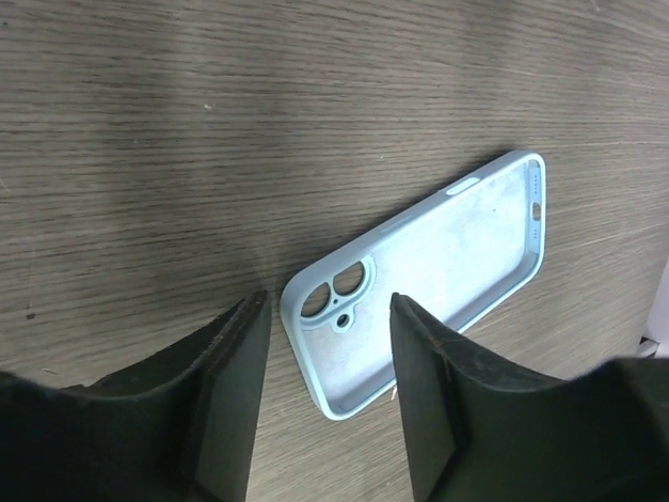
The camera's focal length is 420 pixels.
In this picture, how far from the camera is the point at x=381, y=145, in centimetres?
16.1 cm
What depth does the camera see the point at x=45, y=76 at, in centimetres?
9.9 cm
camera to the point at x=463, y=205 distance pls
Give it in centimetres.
19.6 cm
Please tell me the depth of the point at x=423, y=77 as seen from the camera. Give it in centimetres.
16.3 cm
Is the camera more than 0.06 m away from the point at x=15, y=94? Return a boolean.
true
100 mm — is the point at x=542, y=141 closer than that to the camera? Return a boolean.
false
